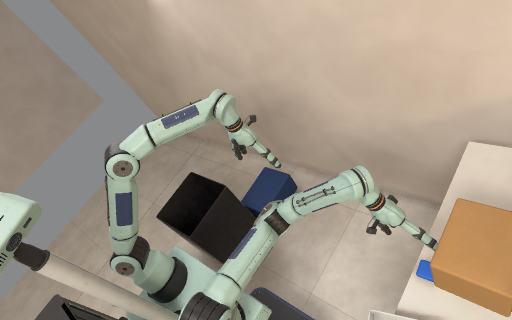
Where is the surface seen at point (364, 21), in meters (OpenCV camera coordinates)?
(0.403, -0.515, 1.241)

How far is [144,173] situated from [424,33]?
9.931 ft

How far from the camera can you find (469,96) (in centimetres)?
124.5

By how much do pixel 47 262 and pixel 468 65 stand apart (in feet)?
4.586

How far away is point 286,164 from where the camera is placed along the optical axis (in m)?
2.694

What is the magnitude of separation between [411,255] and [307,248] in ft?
2.009

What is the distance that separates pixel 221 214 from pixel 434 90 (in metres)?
1.325

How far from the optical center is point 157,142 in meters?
1.017

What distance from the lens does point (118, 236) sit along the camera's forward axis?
3.686ft

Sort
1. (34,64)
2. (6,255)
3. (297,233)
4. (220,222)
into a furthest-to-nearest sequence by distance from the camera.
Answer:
(34,64) → (297,233) → (220,222) → (6,255)

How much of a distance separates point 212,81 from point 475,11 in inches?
63.81

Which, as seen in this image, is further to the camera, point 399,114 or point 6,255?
point 399,114

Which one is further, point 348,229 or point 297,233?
point 297,233

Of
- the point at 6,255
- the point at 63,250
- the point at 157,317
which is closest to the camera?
the point at 6,255

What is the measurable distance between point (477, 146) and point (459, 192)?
0.705 feet

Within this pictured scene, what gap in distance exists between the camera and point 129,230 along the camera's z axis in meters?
1.127

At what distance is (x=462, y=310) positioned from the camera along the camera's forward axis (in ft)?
3.187

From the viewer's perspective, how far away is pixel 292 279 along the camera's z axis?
2070 millimetres

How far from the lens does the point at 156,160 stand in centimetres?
359.0

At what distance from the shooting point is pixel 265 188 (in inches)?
94.09

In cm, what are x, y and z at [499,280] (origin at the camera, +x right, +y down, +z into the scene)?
(56.6, 28.0, 77.6)

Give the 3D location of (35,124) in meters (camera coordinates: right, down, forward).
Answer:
(-3.134, -0.505, 4.746)

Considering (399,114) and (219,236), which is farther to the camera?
(219,236)
